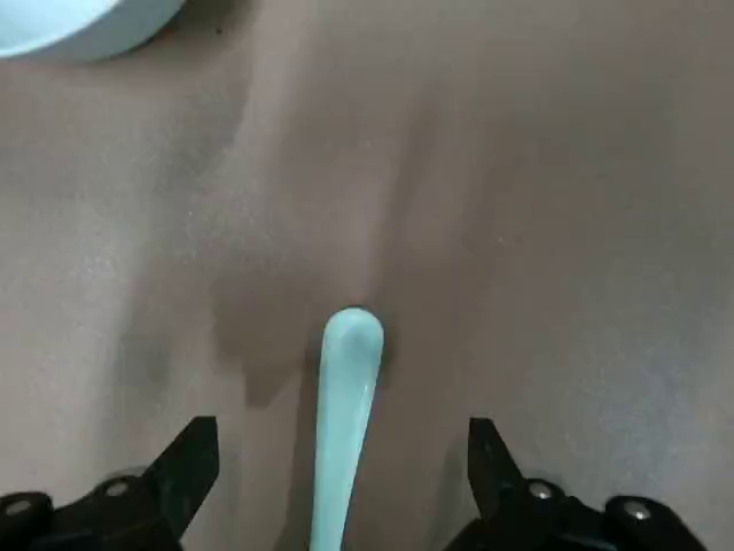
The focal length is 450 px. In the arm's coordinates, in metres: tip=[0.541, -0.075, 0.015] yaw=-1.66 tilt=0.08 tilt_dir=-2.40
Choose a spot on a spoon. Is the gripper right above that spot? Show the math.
Spoon: pixel (345, 396)
Where the gripper would land: (345, 411)
Error right in the image: about -0.001 m
Error up in the image: about 0.006 m
Image right, in the arm's axes = (cos(yaw), sin(yaw)) = (cos(-1.66), sin(-1.66)) = (-0.089, -0.996)
Image up, in the arm's axes = (-sin(yaw), cos(yaw)) = (0.996, -0.089)
Move = error right * image right + error up * image up = -0.001 * (-0.089, -0.996) + 0.006 * (0.996, -0.089) = (0.006, 0.000) m
Target = tip + move = (0.541, -0.075) + (0.006, 0.000) = (0.547, -0.075) m
Distance to move = sqrt(0.006^2 + 0.000^2) = 0.006 m
Lined up (within 0.02 m)? 0.006 < 0.02, so yes
